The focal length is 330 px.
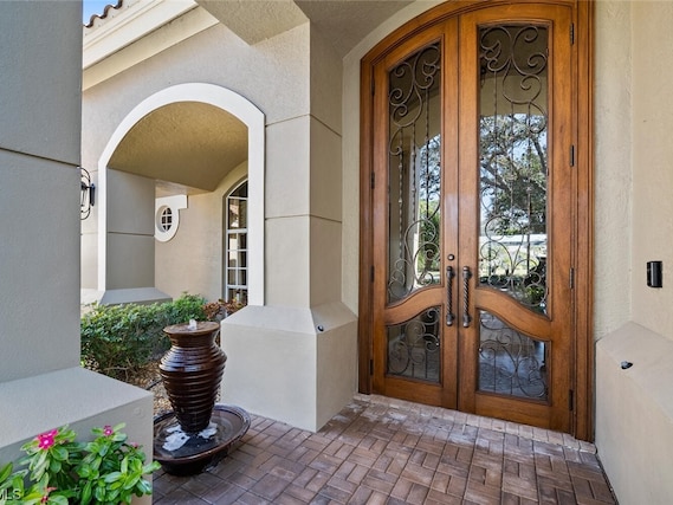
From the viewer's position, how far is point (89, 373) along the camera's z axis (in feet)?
4.50

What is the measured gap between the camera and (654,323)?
198cm

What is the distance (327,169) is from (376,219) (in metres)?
0.66

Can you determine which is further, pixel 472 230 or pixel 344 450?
pixel 472 230

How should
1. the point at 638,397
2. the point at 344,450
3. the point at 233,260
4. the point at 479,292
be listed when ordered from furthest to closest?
the point at 233,260
the point at 479,292
the point at 344,450
the point at 638,397

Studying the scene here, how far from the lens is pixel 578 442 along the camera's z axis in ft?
8.00

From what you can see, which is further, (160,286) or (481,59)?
(160,286)

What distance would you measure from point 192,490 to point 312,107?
2890mm

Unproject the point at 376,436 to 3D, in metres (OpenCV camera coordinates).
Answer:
(0.30, 1.40, 2.54)

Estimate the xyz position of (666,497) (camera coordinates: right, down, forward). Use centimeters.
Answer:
(129, 96, 137)

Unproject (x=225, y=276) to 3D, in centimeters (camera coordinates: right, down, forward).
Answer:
(-218, 46, 641)

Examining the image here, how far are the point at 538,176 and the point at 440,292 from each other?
118 cm

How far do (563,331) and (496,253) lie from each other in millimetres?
734

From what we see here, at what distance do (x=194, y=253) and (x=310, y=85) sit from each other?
4863 millimetres

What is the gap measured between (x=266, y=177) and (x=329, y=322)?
1415 mm

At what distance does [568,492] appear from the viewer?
1.98 meters

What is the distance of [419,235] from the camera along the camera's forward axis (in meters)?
3.03

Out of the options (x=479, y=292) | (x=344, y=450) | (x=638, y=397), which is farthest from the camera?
(x=479, y=292)

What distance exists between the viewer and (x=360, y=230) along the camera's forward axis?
3250 millimetres

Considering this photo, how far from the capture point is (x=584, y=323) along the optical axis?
248 cm

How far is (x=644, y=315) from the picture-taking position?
2151 millimetres

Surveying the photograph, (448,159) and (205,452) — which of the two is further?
(448,159)

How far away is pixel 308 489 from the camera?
198 cm
